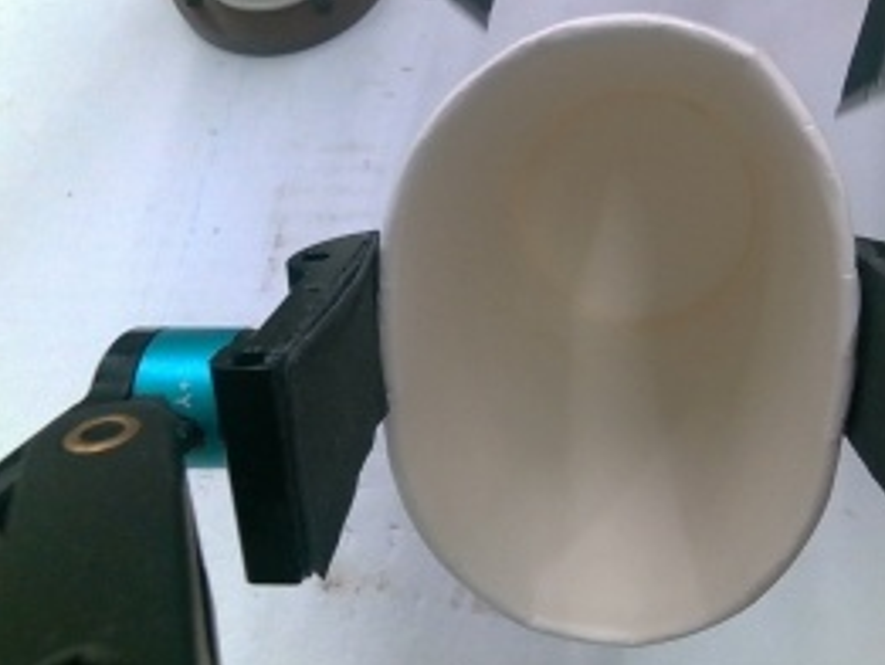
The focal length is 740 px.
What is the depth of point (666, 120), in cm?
11.5
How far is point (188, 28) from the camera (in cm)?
35.0
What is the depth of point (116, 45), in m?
0.350
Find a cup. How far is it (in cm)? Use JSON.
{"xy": [618, 364], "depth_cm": 13.0}
